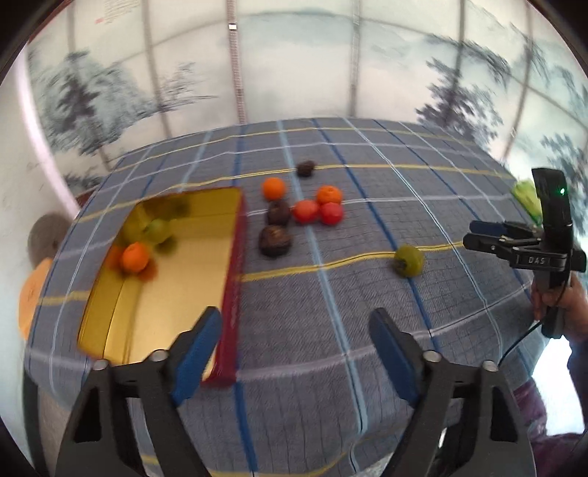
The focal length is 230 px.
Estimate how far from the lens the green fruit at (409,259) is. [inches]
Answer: It's roughly 9.0 in from the lens.
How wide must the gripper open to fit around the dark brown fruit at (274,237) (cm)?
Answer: Close to 3.9 cm.
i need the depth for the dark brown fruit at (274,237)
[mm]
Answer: About 260 mm.
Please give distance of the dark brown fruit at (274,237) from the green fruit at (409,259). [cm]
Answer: Somewhere around 15.5 cm.
